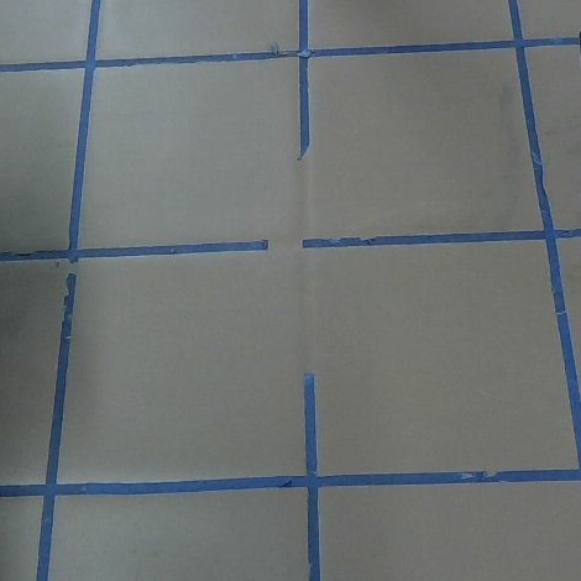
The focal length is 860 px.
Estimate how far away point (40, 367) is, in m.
0.843
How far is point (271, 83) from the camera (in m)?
0.969
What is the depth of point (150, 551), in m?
0.769
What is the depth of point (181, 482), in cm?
79.4
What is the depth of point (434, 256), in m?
0.871
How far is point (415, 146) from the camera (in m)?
0.927
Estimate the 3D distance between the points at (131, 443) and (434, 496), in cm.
28.2
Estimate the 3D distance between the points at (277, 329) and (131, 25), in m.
0.417
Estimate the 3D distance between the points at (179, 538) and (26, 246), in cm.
34.3
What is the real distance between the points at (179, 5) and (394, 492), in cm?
61.3
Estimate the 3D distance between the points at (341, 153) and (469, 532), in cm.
40.3
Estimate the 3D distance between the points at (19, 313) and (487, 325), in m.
0.466
